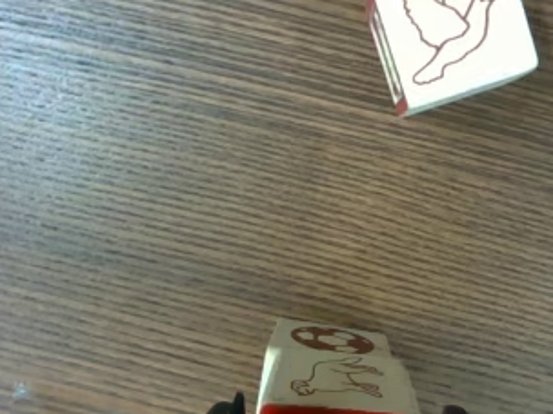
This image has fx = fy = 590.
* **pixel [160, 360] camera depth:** 17cm.
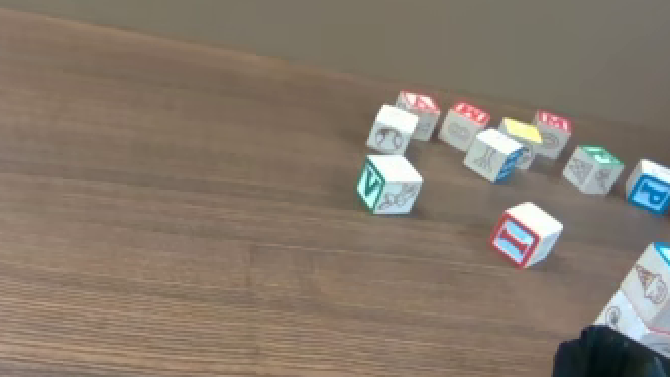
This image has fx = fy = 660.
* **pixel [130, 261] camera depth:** 35cm.
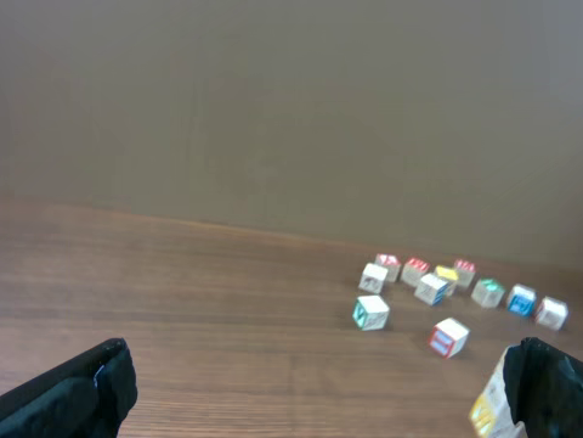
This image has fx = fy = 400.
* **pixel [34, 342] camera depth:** 38cm.
